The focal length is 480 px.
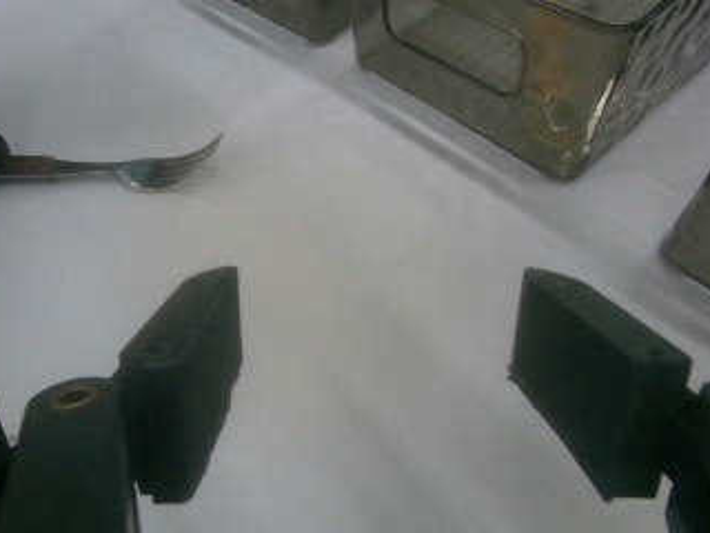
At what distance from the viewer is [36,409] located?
0.06m

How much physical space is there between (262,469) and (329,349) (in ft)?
0.17

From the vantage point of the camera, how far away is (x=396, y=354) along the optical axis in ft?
0.62

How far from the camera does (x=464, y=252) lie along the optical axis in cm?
21.2

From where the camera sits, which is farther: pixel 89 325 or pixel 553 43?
pixel 89 325

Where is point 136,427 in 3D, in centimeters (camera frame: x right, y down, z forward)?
(-3.1, 2.2, 6.6)

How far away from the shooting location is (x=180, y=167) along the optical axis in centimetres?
25.9

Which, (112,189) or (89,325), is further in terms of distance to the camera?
(112,189)

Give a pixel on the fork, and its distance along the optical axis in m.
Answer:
[140, 169], 0.259 m

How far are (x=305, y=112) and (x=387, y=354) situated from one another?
15.5 cm

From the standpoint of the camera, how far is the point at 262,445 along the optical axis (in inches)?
6.87

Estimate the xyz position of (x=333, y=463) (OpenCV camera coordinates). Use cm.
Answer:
(-0.8, 6.9, 16.9)

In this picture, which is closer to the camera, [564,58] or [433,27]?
[564,58]

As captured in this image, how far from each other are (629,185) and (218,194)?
196 mm

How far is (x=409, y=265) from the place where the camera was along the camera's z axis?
21.1 cm

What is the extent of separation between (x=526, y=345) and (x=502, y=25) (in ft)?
0.49

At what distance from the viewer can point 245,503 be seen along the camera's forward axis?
0.538 ft

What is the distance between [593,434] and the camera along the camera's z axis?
0.08 m
